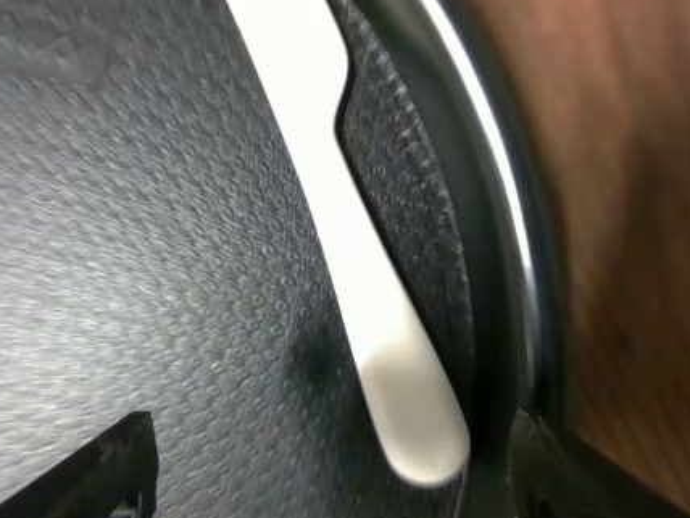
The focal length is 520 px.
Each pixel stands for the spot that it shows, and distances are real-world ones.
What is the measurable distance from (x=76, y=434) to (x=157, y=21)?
4.33 inches

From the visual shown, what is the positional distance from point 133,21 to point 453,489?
0.480 ft

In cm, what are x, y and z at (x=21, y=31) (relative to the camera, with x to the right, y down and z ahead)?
(-8.3, -5.9, 13.2)

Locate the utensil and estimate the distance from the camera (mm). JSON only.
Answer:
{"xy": [352, 250], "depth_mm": 135}

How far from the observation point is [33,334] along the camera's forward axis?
135 millimetres

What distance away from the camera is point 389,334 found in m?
0.135

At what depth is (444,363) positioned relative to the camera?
13.6 cm

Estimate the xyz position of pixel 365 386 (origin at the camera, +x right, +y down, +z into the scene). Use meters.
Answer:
(0.005, 0.033, 0.137)

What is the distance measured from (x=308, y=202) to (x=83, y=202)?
59mm

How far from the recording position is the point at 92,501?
79 mm

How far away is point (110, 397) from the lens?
136 mm

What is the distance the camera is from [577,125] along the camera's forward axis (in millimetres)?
139

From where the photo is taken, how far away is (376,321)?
136mm

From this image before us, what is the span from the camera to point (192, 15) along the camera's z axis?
132 mm
